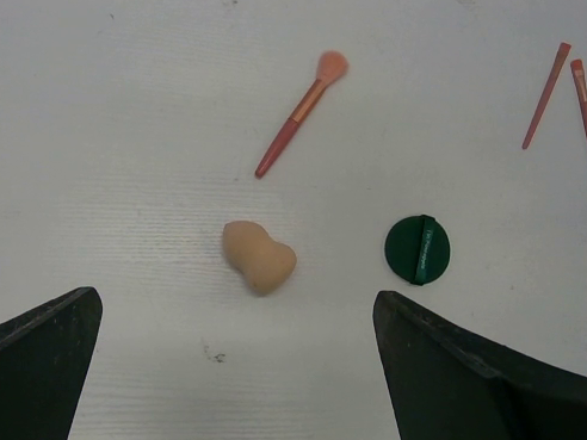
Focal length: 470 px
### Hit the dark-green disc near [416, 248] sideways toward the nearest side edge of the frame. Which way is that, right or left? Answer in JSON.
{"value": "right"}

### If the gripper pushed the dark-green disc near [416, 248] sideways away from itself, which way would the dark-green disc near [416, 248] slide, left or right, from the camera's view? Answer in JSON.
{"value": "right"}

